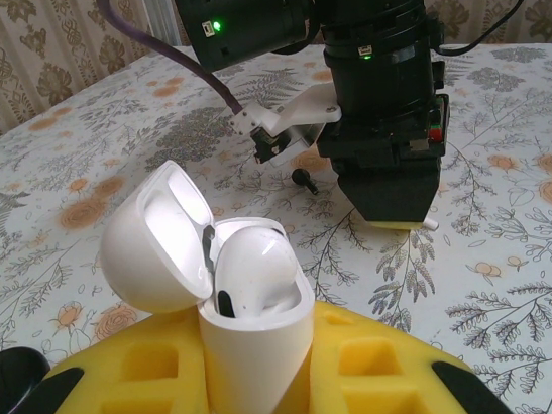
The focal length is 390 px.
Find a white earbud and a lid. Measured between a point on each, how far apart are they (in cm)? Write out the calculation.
White earbud: at (256, 268), depth ≈ 6.9 cm
Lid: at (152, 263), depth ≈ 6.1 cm
Offset across the image ≈ 1.7 cm
Depth offset = 6.9 - 6.1 = 0.8 cm
Total distance = √(offset across the image² + depth offset²) = √(1.7² + 0.8²) = 1.9 cm
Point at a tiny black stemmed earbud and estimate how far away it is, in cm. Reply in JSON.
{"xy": [301, 177], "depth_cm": 34.5}
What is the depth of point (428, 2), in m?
0.611
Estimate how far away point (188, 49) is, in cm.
76.9
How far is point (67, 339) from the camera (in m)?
0.250
